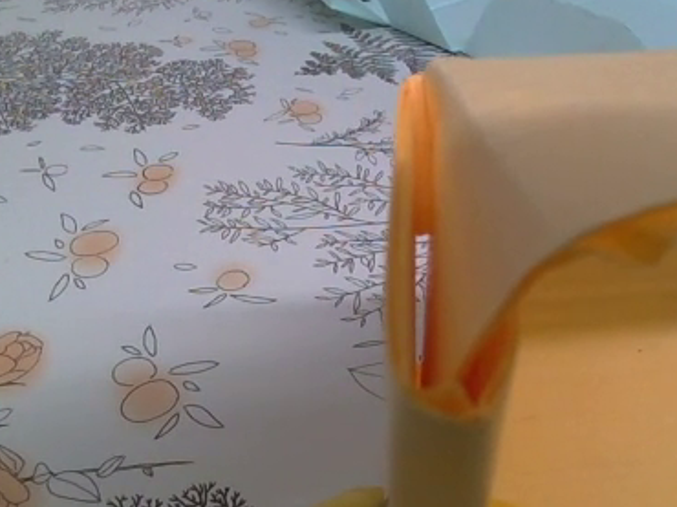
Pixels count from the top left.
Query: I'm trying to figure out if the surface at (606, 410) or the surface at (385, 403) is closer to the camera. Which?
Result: the surface at (606, 410)
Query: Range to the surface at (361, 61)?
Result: 297 mm
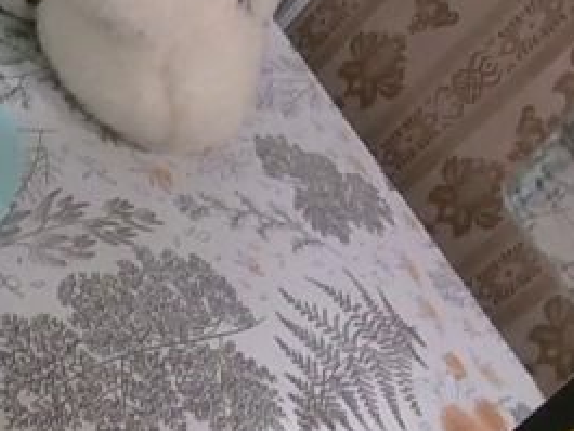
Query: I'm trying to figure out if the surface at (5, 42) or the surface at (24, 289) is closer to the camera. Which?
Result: the surface at (24, 289)
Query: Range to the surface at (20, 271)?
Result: 331 mm
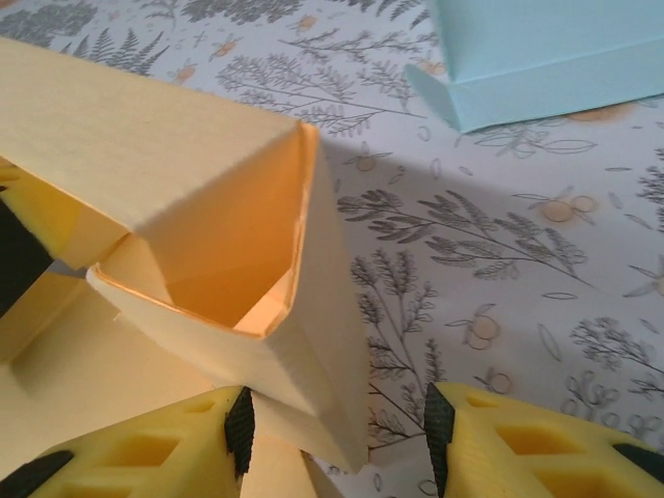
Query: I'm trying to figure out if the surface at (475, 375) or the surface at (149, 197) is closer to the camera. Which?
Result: the surface at (149, 197)
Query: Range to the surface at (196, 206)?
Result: 68 mm
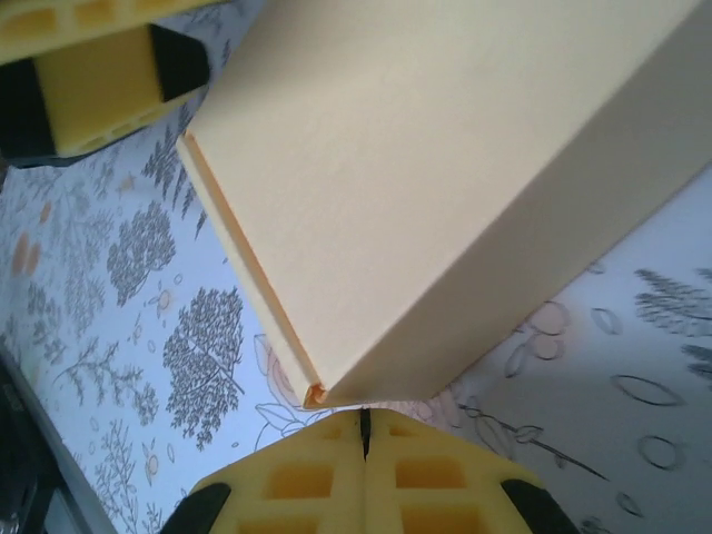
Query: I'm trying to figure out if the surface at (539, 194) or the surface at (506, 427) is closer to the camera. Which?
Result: the surface at (539, 194)
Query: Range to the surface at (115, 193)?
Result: 267 mm
